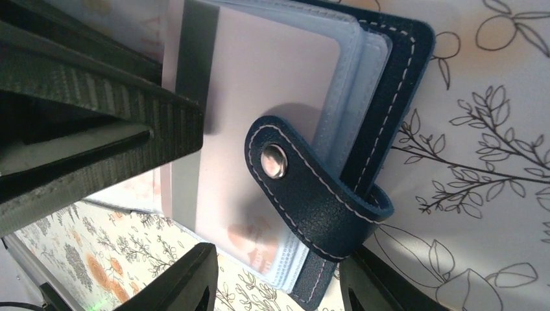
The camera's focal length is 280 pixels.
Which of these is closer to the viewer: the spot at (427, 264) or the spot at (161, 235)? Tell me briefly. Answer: Going with the spot at (427, 264).
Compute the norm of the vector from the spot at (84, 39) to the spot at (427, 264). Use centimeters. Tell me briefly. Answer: My estimate is 12.3 cm.
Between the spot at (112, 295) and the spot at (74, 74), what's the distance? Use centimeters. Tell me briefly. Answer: About 28.3 cm, straight-line.
